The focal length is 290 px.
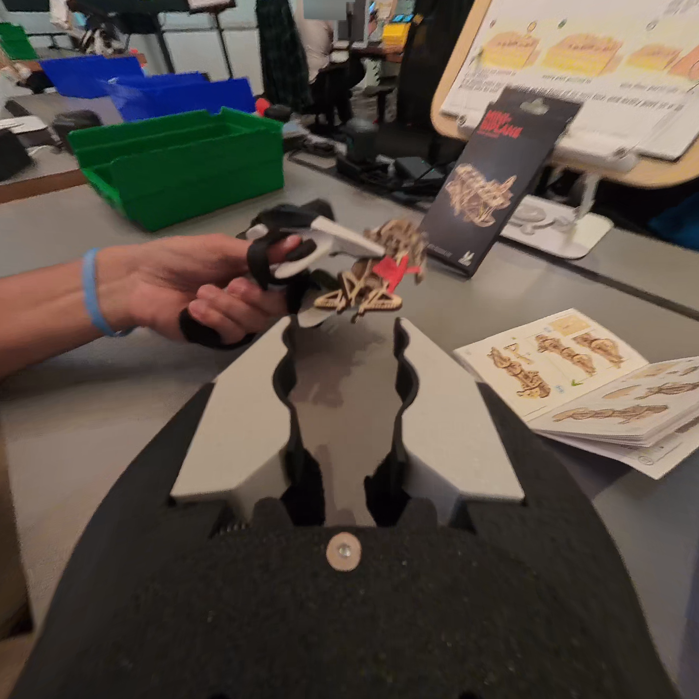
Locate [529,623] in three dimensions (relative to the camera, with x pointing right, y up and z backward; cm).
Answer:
(2.6, -3.9, -4.2)

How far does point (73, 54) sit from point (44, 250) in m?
2.000

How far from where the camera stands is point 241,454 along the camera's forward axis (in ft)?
0.231

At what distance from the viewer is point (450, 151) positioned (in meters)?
1.122

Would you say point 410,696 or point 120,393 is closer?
point 410,696

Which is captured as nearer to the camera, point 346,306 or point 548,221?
point 346,306

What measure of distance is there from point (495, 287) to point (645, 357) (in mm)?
161

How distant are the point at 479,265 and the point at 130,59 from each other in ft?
5.698

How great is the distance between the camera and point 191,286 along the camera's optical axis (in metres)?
0.239

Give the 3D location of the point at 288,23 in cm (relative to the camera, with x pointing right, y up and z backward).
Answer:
(-42.4, 225.1, -202.7)

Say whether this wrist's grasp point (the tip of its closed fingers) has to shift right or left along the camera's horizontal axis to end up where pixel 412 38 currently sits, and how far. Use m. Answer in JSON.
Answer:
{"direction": "right", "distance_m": 0.323}

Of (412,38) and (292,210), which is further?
(412,38)

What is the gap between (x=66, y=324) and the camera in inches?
9.34

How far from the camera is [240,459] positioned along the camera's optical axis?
69 millimetres

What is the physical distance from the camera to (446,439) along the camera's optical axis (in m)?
0.074

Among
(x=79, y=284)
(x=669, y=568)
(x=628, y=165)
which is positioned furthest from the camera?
(x=628, y=165)

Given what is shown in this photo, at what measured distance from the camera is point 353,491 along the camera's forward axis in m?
0.211

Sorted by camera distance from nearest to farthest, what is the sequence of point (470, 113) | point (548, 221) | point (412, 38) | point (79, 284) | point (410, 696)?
point (410, 696)
point (79, 284)
point (470, 113)
point (548, 221)
point (412, 38)

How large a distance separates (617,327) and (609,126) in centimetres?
21.5

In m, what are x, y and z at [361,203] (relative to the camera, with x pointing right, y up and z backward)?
(0.022, 0.267, -0.537)

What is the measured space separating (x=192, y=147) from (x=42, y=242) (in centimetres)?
27.2

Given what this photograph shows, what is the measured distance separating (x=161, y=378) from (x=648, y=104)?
0.552 meters

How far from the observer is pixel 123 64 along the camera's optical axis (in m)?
1.192

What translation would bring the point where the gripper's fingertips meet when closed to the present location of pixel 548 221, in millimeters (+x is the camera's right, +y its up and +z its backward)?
(322, 191, -321)

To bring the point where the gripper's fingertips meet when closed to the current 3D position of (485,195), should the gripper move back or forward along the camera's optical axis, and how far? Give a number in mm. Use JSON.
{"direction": "forward", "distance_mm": 205}

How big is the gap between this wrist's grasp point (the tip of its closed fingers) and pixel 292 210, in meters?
0.132

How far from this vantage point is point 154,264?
0.228 meters
